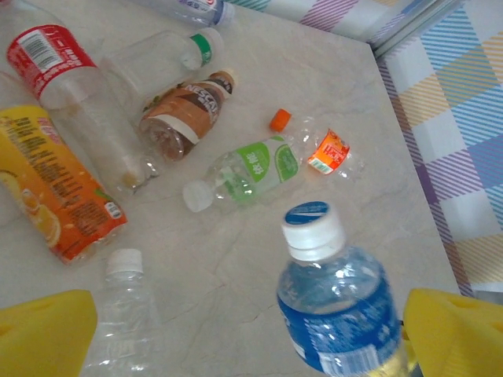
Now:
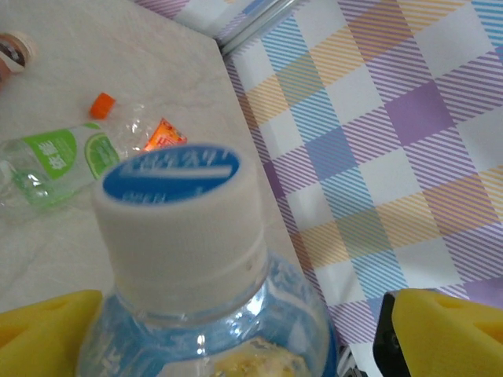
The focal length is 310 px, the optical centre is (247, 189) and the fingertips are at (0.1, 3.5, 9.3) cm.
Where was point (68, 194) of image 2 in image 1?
[261, 193]
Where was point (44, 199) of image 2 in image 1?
[246, 196]
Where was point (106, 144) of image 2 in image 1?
[289, 154]
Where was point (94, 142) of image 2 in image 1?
[281, 152]
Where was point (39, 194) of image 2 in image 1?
[245, 192]
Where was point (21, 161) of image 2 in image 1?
[237, 167]
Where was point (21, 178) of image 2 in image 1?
[237, 180]
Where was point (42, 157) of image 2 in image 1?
[248, 165]
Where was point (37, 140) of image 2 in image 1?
[245, 152]
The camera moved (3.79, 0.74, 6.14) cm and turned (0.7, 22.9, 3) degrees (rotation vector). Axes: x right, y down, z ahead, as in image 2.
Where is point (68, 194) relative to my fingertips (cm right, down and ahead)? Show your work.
In image 1: (261, 193)
Lens distortion: small
Corrected for the turn = (261, 193) rotated by (-0.7, -22.9, -3) degrees = (133, 200)
Parallax in x = 133 − 68 = 65 px
Pixels from centre = 133 − 247 = -114 px
Depth = (focal length × move right − pixels from centre × move ahead) / parallax = (310 × 3.79 − (-114) × 6.14) / 65 = (1174.9 − (-699.96)) / 65 = 1874.86 / 65 = 28.8 cm
Right of the camera ≈ -16.8 cm
Down from the camera ≈ 0.5 cm
From the fingertips = (right, down, depth) − fingertips = (-16.8, 0.5, 28.8) − (0.1, 3.5, 9.3) = (-16.9, -3.0, 19.5) cm
Is that point where the fingertips would close? no
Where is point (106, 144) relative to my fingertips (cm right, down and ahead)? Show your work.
In image 1: (289, 154)
Lens distortion: small
Corrected for the turn = (289, 154) rotated by (-0.7, -22.9, -3) degrees = (161, 158)
Parallax in x = 161 − 106 = 55 px
Pixels from centre = 161 − 247 = -86 px
Depth = (focal length × move right − pixels from centre × move ahead) / parallax = (310 × 3.79 − (-86) × 6.14) / 55 = (1174.9 − (-528.04)) / 55 = 1702.94 / 55 = 31.0 cm
Right of the camera = (x − centre x) × depth / focal length = (106 − 247) × 31.0 / 310 = -14.1 cm
Down from the camera = (y − centre y) × depth / focal length = (144 − 189) × 31.0 / 310 = -4.5 cm
From the fingertips = (right, down, depth) − fingertips = (-14.1, -4.5, 31.0) − (0.1, 3.5, 9.3) = (-14.2, -8.0, 21.7) cm
Is that point where the fingertips would close? no
